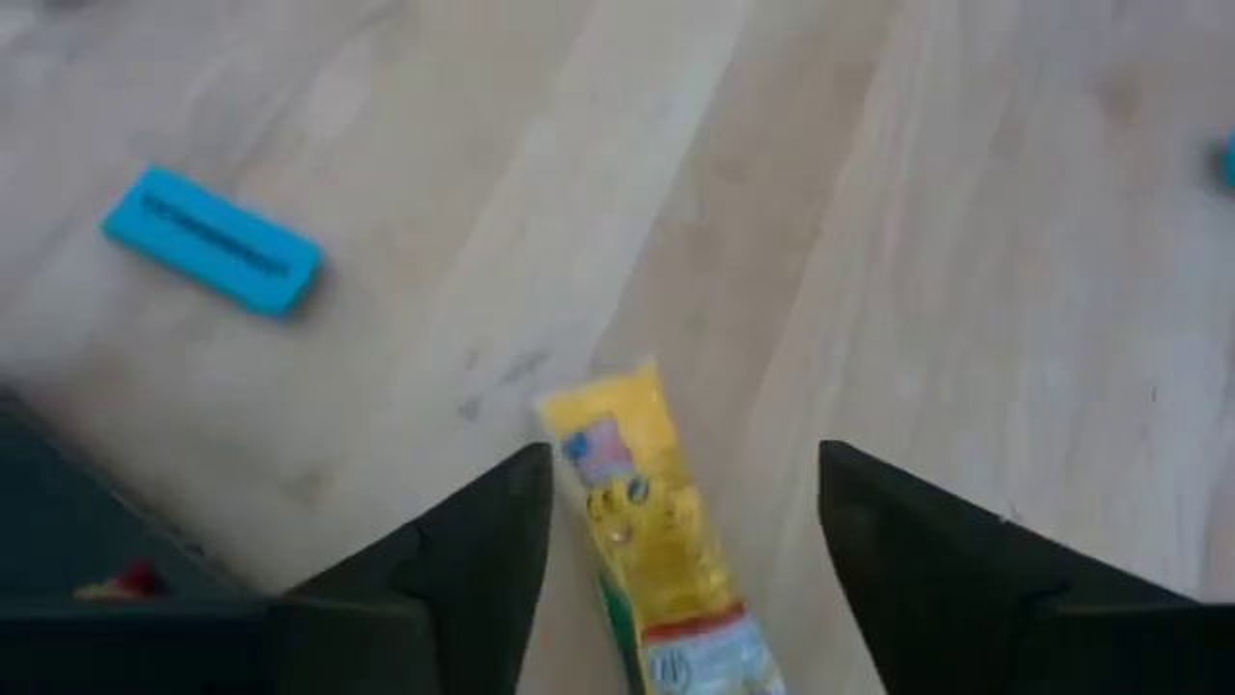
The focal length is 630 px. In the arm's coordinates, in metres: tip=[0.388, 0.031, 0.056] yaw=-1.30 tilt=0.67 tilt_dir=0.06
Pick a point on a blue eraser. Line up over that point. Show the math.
Blue eraser: pixel (174, 221)
Spot straight below the gripper: (642, 483)
Gap right in the picture ≈ -0.119 m
Gap up in the picture ≈ 0.066 m
Picture right, in the arm's axes = (cos(yaw), sin(yaw)) = (cos(-1.30), sin(-1.30)) = (0.267, -0.964)
Picture up, in the arm's axes = (-sin(yaw), cos(yaw)) = (0.964, 0.267)
Move = gap right × picture right + gap up × picture up = -0.119 × (0.267, -0.964) + 0.066 × (0.964, 0.267) = (0.032, 0.132) m
New position = tip + move = (0.388, 0.031) + (0.032, 0.132) = (0.420, 0.163) m
Length of the move = √(0.032² + 0.132²) = 0.136 m
Lined up before the move (within 0.02 m)? 0.136 ≥ 0.02, so no
